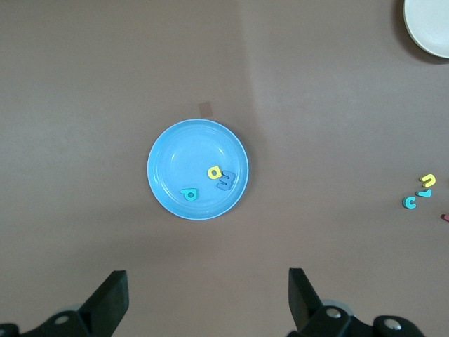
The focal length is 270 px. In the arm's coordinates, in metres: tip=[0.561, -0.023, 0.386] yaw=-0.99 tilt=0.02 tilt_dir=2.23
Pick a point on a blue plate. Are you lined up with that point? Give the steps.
Blue plate: at (195, 145)
Where the gripper would land: (225, 185)
Offset right in the image ~ -0.058 m
Offset up in the image ~ 0.081 m
Image right, in the arm's axes = (cos(yaw), sin(yaw)) = (cos(-0.99), sin(-0.99)) = (0.549, -0.836)
Image up, in the arm's axes = (-sin(yaw), cos(yaw)) = (0.836, 0.549)
Move = offset right * image right + offset up * image up = -0.058 * (0.549, -0.836) + 0.081 * (0.836, 0.549) = (0.036, 0.093) m
New position = tip + move = (0.561, -0.023) + (0.036, 0.093) = (0.597, 0.070) m
Length of the move = sqrt(0.036**2 + 0.093**2) = 0.100 m
Lined up (within 0.02 m)? 0.100 >= 0.02, so no
